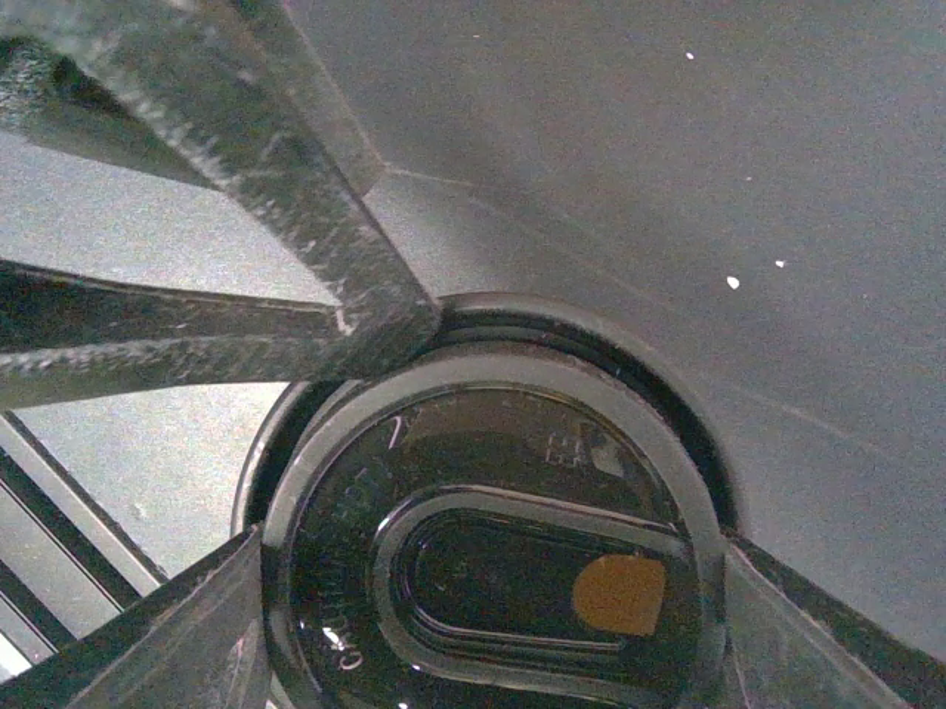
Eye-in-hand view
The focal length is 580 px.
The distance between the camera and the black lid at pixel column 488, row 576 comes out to 9 centimeters.
